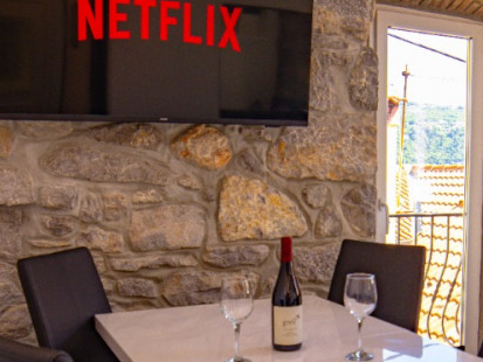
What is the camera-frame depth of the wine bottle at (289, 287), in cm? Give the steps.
Opposite edges: (286, 236), (286, 352)
Physical span across the view ≈ 29.3 cm
Span in pixels = 352 − 236 = 116 px
Focal length ≈ 720 px
Distance from the camera = focal length × physical span ÷ span in pixels = 720 × 29.3 ÷ 116 = 181.9 cm
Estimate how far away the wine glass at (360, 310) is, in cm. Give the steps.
Opposite edges: (360, 273), (360, 361)
Physical span across the view ≈ 21.9 cm
Span in pixels = 361 − 273 = 88 px
Distance from the camera = focal length × physical span ÷ span in pixels = 720 × 21.9 ÷ 88 = 179.2 cm
